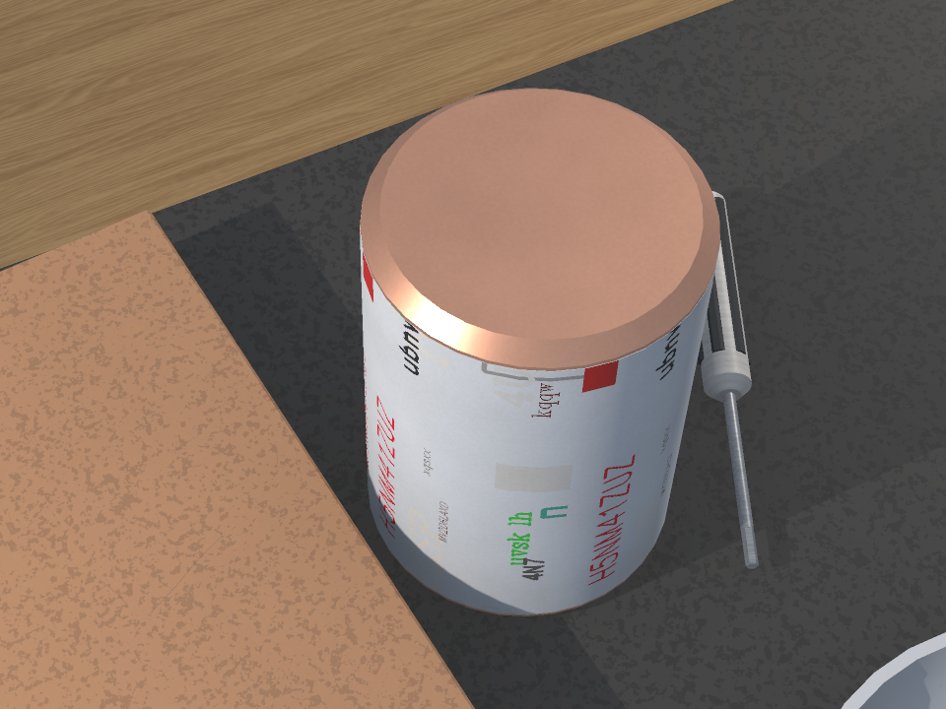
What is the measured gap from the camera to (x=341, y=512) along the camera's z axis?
1.514 ft

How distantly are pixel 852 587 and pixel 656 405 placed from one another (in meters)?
0.10

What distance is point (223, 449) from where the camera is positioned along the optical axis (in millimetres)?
471

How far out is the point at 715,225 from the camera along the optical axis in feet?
1.36

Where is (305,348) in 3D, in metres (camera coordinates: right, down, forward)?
(-0.043, -0.002, 0.525)

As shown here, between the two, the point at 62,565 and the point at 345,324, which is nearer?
the point at 62,565

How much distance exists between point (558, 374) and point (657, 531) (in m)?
0.10

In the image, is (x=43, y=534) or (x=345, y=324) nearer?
(x=43, y=534)

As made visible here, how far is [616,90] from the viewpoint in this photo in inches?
22.87

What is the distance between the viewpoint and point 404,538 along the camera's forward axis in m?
0.47

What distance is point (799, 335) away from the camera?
532 mm

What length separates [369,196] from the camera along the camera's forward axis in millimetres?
416

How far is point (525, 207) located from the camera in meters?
0.41

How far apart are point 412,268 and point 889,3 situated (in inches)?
10.20

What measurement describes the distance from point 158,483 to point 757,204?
0.626 ft

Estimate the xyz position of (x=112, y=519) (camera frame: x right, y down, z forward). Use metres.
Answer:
(-0.082, 0.037, 0.459)

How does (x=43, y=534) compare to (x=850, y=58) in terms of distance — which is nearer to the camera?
(x=43, y=534)
